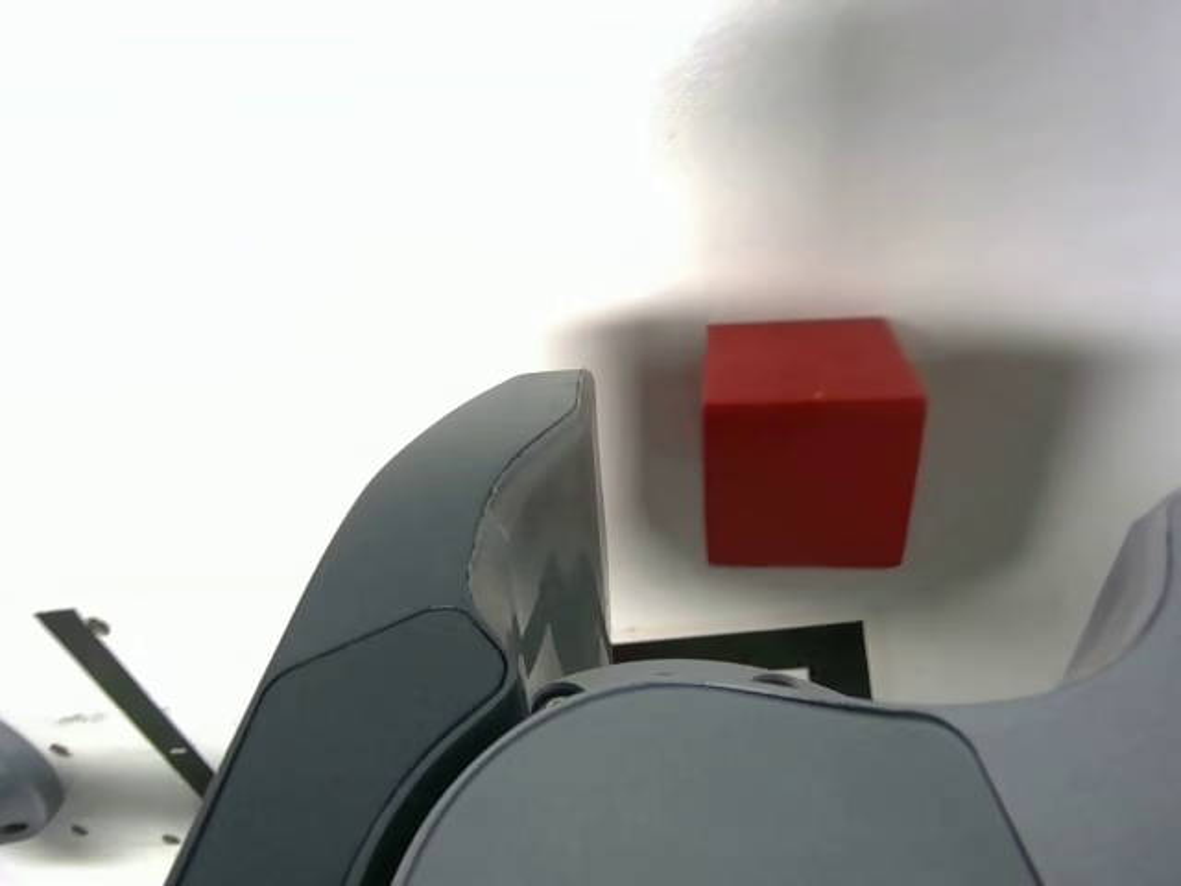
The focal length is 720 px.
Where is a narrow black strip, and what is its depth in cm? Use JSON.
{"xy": [120, 693], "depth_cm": 28.5}
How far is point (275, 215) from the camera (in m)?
0.169
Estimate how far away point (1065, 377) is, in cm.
16.1
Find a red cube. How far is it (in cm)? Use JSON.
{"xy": [814, 438], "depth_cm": 13.0}
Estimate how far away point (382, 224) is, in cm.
16.7
